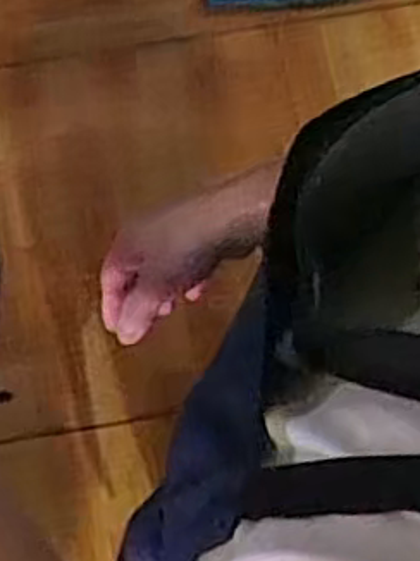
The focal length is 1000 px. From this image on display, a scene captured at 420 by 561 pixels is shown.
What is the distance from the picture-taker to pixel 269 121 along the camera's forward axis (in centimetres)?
158.6

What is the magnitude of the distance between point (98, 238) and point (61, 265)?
74 millimetres

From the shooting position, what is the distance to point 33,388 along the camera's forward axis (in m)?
1.393

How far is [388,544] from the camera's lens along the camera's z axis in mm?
215

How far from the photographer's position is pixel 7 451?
135.8cm

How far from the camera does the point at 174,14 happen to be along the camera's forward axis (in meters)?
1.604

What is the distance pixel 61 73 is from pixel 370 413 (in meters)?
1.400

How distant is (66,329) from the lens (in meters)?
1.442

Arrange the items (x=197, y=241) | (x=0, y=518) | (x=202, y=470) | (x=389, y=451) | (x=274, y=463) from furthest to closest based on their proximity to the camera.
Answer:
1. (x=197, y=241)
2. (x=0, y=518)
3. (x=202, y=470)
4. (x=274, y=463)
5. (x=389, y=451)

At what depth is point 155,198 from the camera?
5.083 ft

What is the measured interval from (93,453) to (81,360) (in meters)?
0.133

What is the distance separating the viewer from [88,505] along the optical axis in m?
1.344

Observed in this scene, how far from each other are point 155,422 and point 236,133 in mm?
481

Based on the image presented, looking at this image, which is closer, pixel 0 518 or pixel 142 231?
pixel 0 518

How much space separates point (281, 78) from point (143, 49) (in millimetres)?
228

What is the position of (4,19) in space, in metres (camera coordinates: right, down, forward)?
(-0.337, -0.426, 1.598)

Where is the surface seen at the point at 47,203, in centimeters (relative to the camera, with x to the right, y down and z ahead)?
(-24.8, -11.7, 151.2)

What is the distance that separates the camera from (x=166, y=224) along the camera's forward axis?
24.45 inches

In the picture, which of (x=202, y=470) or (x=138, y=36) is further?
(x=138, y=36)

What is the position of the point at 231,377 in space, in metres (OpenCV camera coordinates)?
(0.007, 0.030, 0.317)

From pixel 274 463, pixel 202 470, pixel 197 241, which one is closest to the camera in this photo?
pixel 274 463

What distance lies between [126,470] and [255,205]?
834 millimetres

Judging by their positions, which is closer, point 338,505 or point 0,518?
point 338,505
